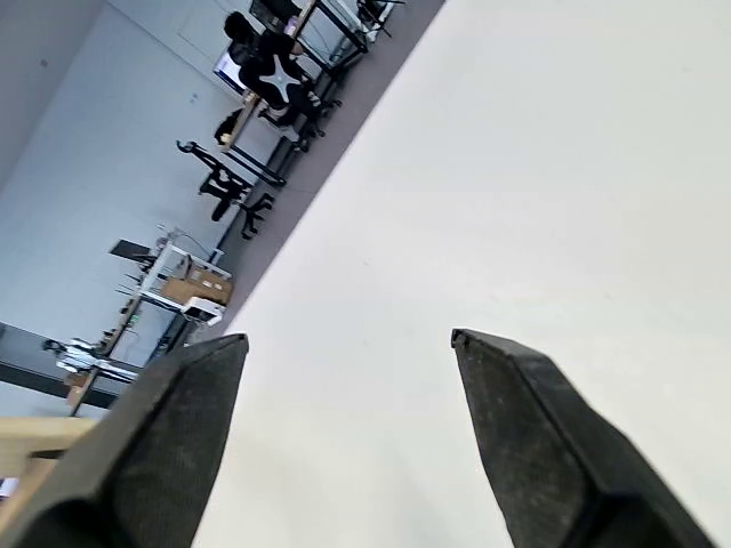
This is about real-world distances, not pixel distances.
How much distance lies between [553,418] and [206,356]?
0.069 metres

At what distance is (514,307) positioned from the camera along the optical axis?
0.164 metres

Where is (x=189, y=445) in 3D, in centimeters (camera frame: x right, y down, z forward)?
(-3.3, 2.7, 6.7)

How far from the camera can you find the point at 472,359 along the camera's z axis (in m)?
0.090

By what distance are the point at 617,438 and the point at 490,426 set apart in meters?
0.026

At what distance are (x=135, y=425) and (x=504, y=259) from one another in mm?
168

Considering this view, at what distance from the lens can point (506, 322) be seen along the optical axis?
0.163 meters

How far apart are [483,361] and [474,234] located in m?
0.133

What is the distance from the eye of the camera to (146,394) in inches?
2.48

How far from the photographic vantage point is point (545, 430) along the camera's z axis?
0.059 meters

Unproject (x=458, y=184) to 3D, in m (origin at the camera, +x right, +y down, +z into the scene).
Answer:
(0.065, -0.079, 0.227)

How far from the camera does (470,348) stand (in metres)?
0.090

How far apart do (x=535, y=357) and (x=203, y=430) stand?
71mm

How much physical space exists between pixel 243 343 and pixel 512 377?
70 mm

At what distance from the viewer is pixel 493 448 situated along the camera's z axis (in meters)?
0.077

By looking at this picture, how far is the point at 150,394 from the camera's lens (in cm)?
6.3

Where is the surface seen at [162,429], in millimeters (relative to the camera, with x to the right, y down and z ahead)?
(-34, 22, 60)

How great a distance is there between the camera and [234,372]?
91mm
